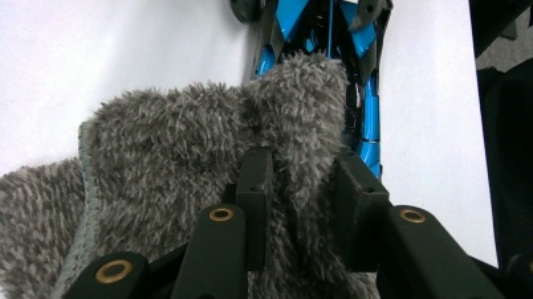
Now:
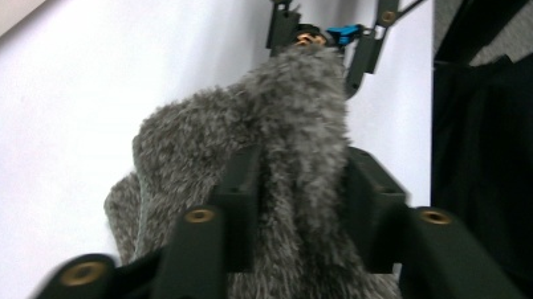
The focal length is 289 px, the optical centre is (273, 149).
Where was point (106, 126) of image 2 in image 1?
[94, 81]
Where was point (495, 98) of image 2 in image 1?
[512, 93]
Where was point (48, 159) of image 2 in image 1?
[4, 118]
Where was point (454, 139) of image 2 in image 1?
hidden
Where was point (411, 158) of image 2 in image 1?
[462, 138]
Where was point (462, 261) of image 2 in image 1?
on the gripper
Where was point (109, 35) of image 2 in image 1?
out of view
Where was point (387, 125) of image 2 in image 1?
[433, 101]
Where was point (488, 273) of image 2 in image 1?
on the gripper
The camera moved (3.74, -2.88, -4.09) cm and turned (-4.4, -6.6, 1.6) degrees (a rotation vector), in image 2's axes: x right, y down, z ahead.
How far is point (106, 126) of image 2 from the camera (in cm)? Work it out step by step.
Same point in image 1: (94, 81)
Lens distortion: small
Without the rotation = (94, 81) rotated by (4.4, 6.6, -1.6) degrees = (132, 67)
Shift in y = 67 - 126 = -59 px
Pixels from centre = 67 - 149 = -82 px
Depth = (focal length × move down - pixels from centre × move ahead) / shift = (289 × (-2.88) - (-82) × (-4.09)) / (-59) = (-832.32 - 335.38) / (-59) = -1167.7 / (-59) = 19.8 cm
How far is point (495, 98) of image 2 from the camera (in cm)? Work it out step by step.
Same point in image 1: (512, 93)
Lens distortion: small
Without the rotation = (512, 93) rotated by (4.4, 6.6, -1.6) degrees = (578, 54)
Shift in x = 578 - 495 = 83 px
Pixels from centre = 578 - 273 = 305 px
Depth = (focal length × move right - pixels from centre × move ahead) / shift = (289 × 3.74 - 305 × (-4.09)) / 83 = (1080.86 - (-1247.45)) / 83 = 2328.31 / 83 = 28.1 cm
